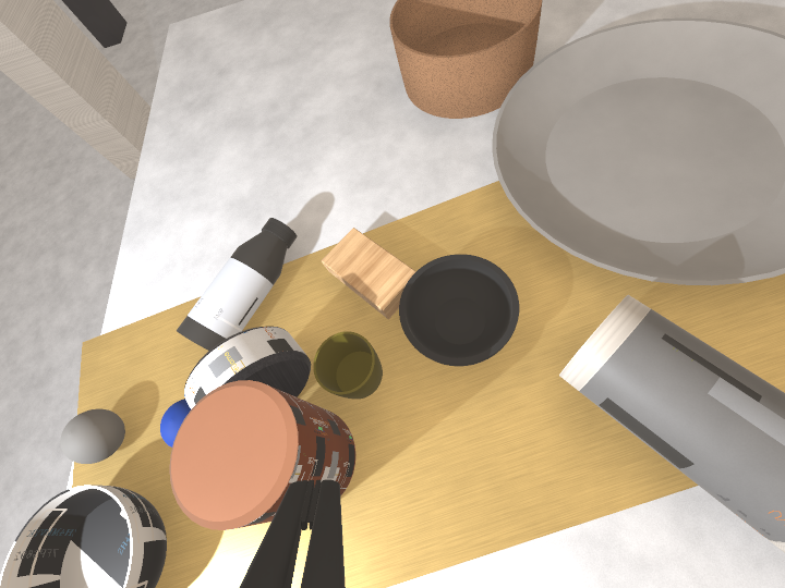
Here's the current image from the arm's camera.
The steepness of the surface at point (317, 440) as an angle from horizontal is 90 deg.
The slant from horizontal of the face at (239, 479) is 0 deg.
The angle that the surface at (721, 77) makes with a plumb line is 66 deg.
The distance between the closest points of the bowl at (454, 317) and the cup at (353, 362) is 26 millimeters.
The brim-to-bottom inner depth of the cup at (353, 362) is 36 millimeters.
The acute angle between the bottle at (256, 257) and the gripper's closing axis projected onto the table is 58 deg.
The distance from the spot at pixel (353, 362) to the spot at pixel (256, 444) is 130 millimeters.
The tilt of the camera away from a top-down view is 27 deg.
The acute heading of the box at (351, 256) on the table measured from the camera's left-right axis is 43 deg.
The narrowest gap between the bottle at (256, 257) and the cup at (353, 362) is 86 millimeters.
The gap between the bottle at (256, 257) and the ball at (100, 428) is 84 millimeters.
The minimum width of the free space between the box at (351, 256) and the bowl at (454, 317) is 5 millimeters.
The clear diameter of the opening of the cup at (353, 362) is 43 millimeters.
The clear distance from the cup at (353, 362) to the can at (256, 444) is 12 millimeters.
